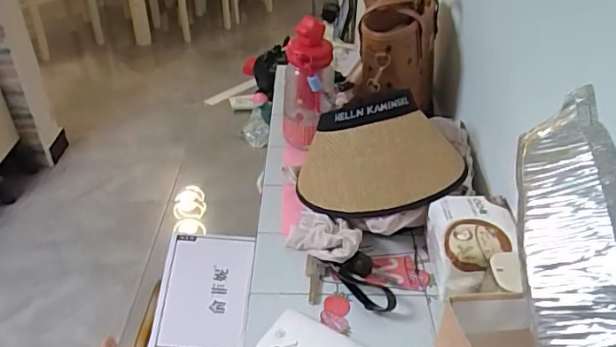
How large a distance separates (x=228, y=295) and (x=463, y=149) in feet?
2.231

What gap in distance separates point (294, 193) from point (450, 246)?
0.844ft

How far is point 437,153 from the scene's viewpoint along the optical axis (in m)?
0.699

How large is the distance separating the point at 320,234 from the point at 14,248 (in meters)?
1.977

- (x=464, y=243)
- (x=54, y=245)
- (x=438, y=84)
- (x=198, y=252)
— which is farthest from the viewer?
(x=54, y=245)

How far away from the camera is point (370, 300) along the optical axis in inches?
23.56

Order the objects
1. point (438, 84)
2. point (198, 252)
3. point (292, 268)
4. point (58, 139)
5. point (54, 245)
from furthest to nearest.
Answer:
point (58, 139)
point (54, 245)
point (198, 252)
point (438, 84)
point (292, 268)

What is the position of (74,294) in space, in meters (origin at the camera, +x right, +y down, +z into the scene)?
(-0.863, 0.448, 1.981)

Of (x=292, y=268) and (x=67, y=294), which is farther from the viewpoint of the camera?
(x=67, y=294)

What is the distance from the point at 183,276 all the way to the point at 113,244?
1.032 metres

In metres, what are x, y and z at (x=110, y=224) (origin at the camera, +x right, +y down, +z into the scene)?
(-0.842, 0.217, 2.269)

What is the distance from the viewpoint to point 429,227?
2.058 ft

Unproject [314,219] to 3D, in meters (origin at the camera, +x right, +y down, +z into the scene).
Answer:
(0.008, 0.058, 0.684)

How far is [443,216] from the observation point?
0.608m

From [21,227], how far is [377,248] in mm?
2074

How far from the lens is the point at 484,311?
1.106 ft

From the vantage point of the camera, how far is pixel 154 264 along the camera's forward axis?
2057 millimetres

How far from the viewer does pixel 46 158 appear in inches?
103.37

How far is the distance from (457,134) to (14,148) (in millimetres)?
2377

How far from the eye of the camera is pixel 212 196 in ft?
8.419

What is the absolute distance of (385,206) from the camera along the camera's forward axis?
0.637 m

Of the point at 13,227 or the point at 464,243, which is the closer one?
the point at 464,243
